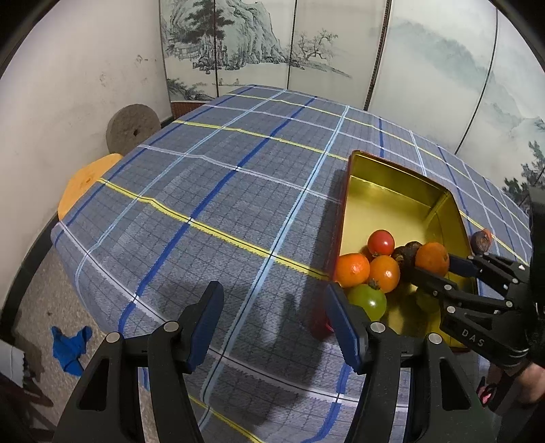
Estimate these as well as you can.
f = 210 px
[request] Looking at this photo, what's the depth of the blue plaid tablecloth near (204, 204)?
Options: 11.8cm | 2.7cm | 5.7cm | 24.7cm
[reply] 24.7cm
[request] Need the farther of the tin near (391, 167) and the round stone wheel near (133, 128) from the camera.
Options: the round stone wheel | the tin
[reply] the round stone wheel
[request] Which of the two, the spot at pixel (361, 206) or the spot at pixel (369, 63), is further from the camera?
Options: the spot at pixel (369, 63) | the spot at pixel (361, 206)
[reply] the spot at pixel (369, 63)
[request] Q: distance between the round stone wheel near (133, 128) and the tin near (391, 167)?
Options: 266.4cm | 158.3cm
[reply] 158.3cm
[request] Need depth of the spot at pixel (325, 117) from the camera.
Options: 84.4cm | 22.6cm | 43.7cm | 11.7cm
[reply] 43.7cm
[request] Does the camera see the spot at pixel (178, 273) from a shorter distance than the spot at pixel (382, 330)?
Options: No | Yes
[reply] No
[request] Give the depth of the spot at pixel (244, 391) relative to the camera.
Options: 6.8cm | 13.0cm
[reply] 13.0cm
